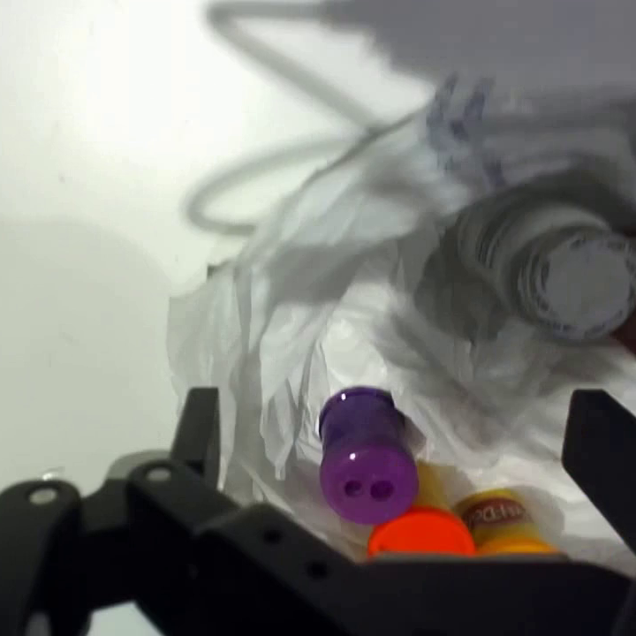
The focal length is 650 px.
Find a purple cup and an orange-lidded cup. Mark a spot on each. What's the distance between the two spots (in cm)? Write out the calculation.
Purple cup: at (367, 478), depth ≈ 29.5 cm
Orange-lidded cup: at (421, 532), depth ≈ 30.7 cm
Difference in the image plane ≈ 4.0 cm
Depth difference = 30.7 - 29.5 = 1.2 cm
Distance = √(difference in the image plane² + depth difference²) = √(4.0² + 1.2²) = 4.2 cm
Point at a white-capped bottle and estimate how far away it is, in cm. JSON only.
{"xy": [584, 283], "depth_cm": 22.8}
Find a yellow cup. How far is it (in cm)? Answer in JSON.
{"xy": [495, 517], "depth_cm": 33.7}
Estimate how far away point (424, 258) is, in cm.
30.5
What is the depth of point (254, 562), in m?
0.086
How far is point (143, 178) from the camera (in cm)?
30.6
